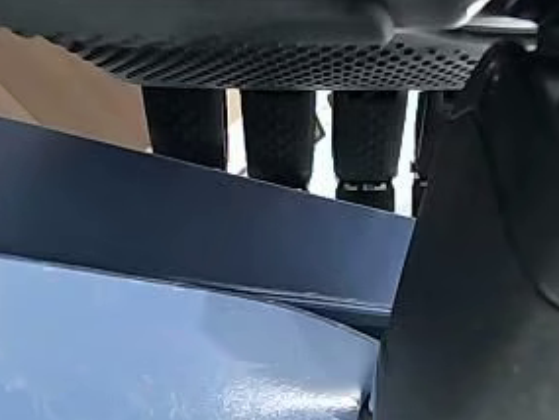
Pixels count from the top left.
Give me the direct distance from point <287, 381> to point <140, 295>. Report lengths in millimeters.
About 29 millimeters.
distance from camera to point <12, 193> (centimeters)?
About 8.9 centimeters.
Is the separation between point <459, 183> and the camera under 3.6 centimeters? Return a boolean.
False
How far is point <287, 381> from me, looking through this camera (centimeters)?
About 10.1 centimeters.
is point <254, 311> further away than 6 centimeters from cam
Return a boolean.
True
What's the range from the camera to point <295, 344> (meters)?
About 0.097 meters.
